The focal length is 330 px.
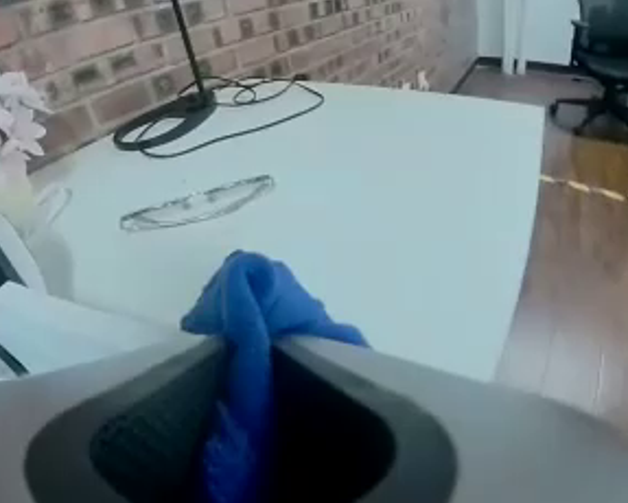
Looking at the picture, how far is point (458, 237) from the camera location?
245 millimetres

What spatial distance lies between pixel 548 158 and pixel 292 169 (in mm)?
1950

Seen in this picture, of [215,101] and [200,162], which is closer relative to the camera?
[200,162]

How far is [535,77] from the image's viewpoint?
260.9 centimetres

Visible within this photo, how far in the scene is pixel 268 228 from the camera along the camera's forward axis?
27.0cm

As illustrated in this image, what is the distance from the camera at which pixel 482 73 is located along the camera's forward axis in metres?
2.781

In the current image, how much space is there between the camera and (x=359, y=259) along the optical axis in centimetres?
23.9

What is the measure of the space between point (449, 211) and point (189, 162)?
29.3 cm

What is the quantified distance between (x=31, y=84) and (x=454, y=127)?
0.612m

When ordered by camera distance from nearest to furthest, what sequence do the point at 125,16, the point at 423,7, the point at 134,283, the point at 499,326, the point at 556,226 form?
the point at 499,326
the point at 134,283
the point at 125,16
the point at 556,226
the point at 423,7

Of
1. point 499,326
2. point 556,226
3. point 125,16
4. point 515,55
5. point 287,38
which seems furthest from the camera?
point 515,55

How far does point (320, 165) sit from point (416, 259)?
156 millimetres

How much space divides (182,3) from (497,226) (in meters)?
0.644

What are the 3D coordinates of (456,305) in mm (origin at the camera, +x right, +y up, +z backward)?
(87, -35, -204)

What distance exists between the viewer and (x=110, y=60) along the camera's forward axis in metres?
0.426

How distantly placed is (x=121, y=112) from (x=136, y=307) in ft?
1.484

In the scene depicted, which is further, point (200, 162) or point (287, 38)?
point (287, 38)

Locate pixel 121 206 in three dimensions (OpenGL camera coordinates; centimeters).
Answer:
(-20.2, 4.0, -30.9)

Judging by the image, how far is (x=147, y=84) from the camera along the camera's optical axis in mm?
503

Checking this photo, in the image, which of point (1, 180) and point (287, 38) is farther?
point (287, 38)

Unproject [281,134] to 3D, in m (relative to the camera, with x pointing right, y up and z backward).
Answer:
(-0.040, 0.150, -0.404)

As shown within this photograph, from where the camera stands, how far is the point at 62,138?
1.377 feet

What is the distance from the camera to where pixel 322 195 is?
11.74 inches
